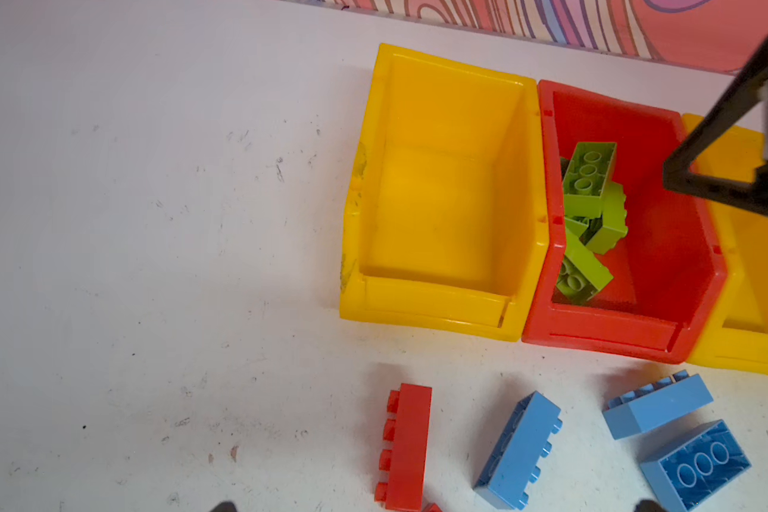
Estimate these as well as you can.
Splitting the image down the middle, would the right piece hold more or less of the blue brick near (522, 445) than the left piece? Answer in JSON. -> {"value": "more"}
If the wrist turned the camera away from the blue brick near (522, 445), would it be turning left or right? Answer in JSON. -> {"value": "left"}
